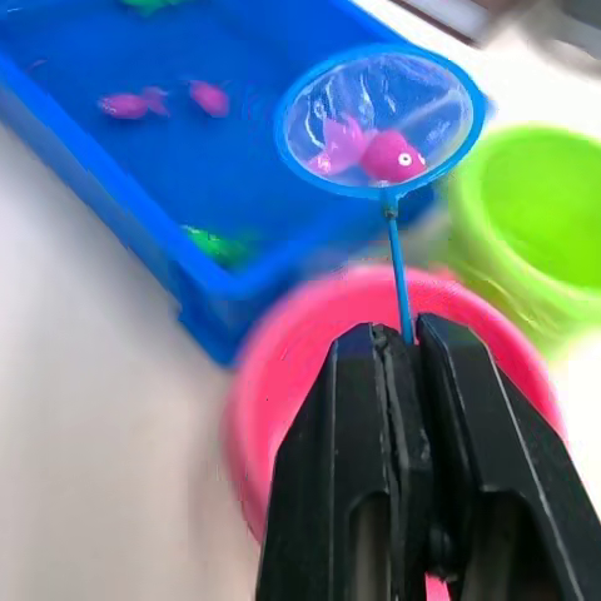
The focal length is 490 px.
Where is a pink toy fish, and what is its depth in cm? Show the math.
Location: (119, 105)
Opposite edges: (101, 108), (161, 101)
Size in the image = sqrt((161 - 101)**2 + (108 - 101)**2) = 60 px
Real size ~ 3.7 cm
Depth = focal length * real size / size in the image = 490 * 3.7 / 60 = 30.2 cm
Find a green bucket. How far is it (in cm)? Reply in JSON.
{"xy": [566, 238], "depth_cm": 28.4}
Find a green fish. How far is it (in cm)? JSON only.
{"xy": [227, 253], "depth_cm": 26.1}
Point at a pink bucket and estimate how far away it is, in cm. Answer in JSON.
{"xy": [283, 356], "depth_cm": 18.4}
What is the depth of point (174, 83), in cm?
32.6
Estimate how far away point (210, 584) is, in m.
0.199
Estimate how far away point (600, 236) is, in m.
0.271
